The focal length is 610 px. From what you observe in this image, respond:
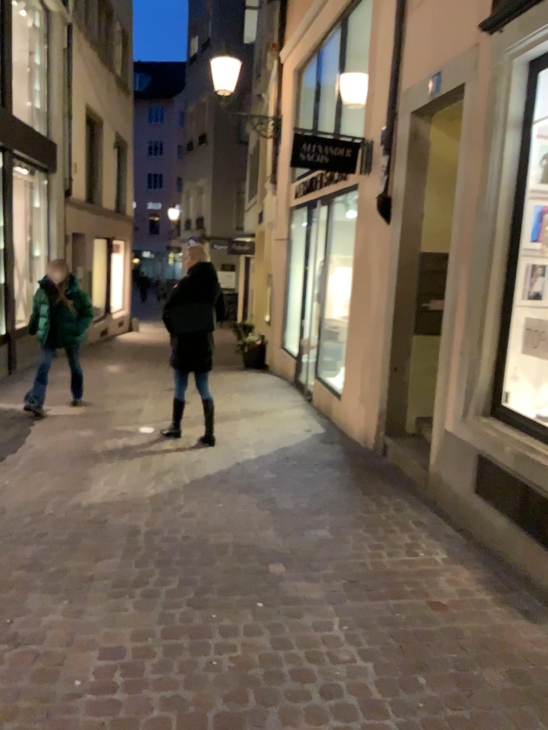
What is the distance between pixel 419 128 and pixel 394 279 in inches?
45.8

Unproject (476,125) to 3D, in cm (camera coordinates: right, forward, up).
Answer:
(119, 356, 135)

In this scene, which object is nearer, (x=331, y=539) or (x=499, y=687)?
(x=499, y=687)

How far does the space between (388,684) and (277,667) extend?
40 centimetres

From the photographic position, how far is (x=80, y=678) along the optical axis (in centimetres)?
212

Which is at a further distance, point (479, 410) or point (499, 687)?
point (479, 410)

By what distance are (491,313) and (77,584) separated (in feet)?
8.64

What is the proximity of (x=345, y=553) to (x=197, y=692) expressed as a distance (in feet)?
4.31

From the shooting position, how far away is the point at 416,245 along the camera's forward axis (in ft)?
16.1

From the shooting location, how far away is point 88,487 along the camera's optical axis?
160 inches

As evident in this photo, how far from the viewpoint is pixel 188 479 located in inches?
172

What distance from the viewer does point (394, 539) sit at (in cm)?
341

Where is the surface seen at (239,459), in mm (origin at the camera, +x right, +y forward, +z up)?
(-268, 4934, -826)

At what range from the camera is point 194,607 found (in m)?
2.61

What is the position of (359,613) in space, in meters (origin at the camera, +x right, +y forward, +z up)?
(0.37, 2.60, -1.09)

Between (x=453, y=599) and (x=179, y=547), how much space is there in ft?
4.54

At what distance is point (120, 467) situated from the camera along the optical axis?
14.9 ft

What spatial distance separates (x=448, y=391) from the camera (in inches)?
154

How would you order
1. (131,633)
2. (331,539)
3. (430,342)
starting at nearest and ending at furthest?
1. (131,633)
2. (331,539)
3. (430,342)

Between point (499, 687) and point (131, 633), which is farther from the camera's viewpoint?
point (131, 633)

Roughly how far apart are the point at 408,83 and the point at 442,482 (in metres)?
3.01

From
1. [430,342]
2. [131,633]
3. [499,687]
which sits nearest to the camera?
[499,687]

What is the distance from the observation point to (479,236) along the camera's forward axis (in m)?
3.57
